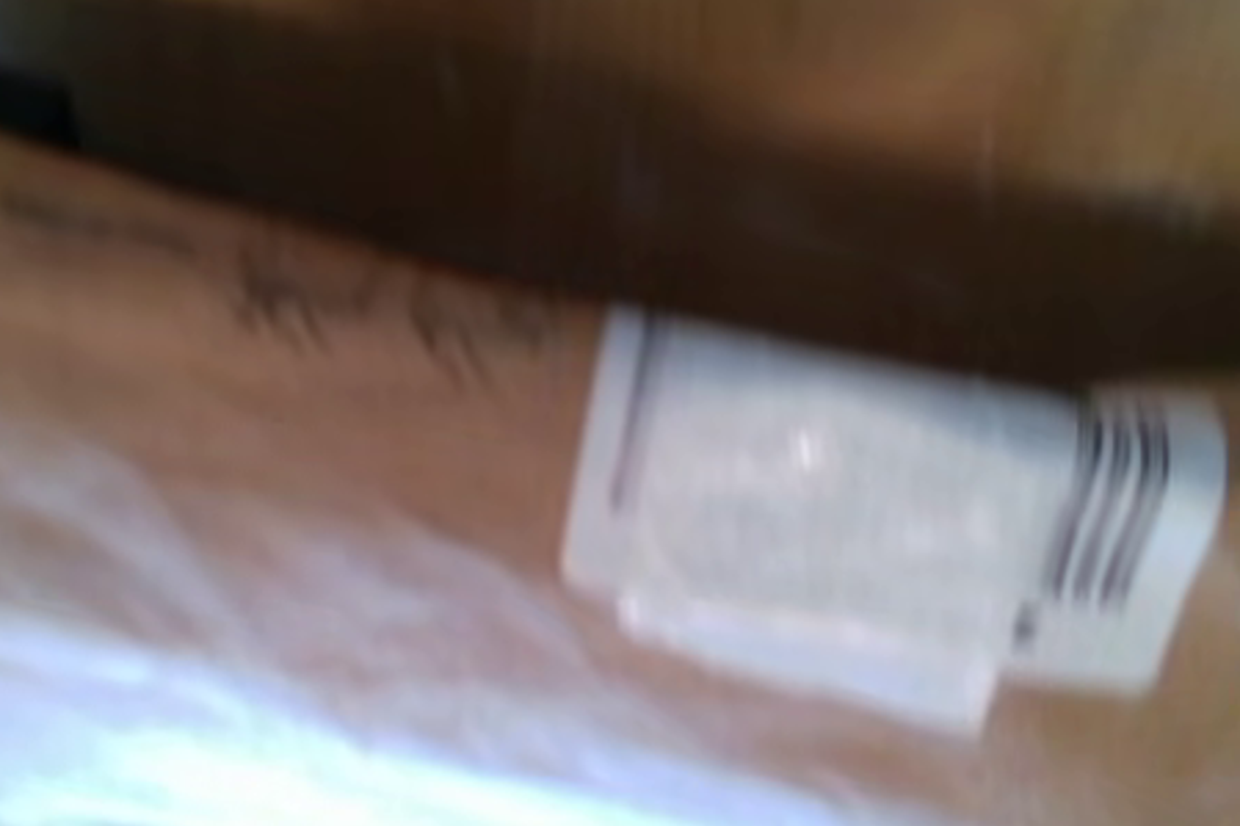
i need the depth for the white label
~20.8 cm.

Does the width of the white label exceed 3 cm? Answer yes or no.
Yes.

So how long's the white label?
~7.5 cm.

